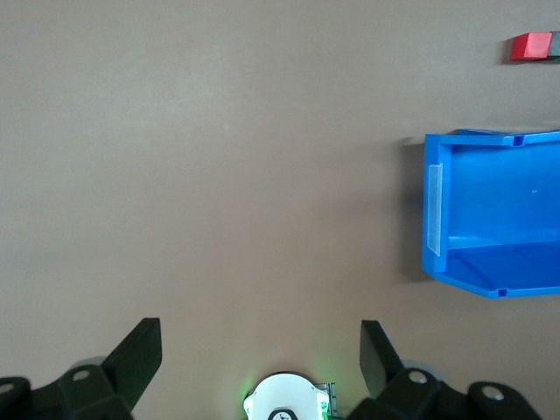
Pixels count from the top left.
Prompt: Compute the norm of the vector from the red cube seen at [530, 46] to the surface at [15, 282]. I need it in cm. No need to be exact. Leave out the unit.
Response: 100

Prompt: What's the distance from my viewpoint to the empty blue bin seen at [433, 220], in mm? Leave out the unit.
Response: 569

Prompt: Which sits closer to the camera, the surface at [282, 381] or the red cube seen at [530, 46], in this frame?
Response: red cube seen at [530, 46]

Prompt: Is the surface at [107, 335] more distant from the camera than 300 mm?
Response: Yes

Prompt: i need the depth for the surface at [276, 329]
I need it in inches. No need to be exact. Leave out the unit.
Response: 27

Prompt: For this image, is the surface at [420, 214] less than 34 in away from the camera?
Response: Yes

